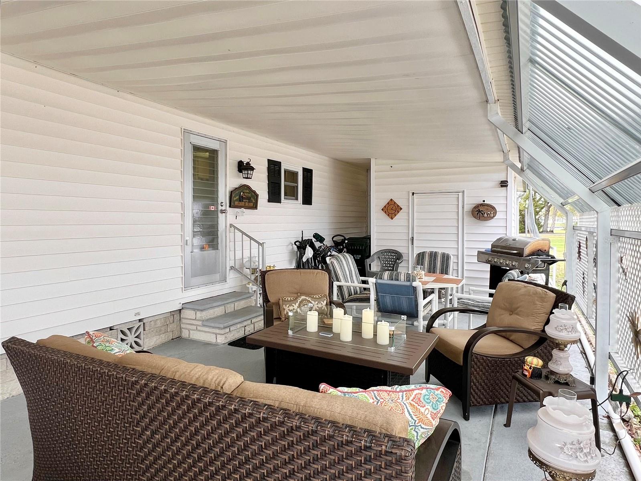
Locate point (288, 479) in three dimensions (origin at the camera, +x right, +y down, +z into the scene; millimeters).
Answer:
(-105, 771, 1240)

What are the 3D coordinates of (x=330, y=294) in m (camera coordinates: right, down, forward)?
(0.11, 0.65, 4.59)

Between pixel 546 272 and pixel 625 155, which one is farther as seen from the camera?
pixel 546 272

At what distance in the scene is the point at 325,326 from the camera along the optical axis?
3.45 m

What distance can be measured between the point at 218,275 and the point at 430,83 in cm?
400

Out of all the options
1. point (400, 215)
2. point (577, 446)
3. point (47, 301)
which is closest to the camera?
point (577, 446)

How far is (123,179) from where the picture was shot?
4.46 m

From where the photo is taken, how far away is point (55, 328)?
3.85m

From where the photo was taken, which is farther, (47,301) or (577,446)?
(47,301)

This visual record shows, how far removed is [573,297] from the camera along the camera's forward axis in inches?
120

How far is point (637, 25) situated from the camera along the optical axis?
1.06 metres

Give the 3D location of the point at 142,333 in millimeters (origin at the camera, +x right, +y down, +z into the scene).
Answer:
(-2195, 1151, 4747)

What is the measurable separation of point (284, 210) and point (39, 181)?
4.28m

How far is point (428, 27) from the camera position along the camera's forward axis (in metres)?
2.52

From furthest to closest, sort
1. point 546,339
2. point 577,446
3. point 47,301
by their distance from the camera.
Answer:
point 47,301
point 546,339
point 577,446

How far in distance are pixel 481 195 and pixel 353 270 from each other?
3533mm

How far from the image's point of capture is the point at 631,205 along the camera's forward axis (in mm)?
3417

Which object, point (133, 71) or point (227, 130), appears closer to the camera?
point (133, 71)

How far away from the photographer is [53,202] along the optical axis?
12.4ft

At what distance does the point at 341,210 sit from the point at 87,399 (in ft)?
27.6

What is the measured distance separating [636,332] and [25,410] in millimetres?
4844

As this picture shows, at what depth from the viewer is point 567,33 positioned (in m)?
2.06

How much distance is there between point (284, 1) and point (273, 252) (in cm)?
518
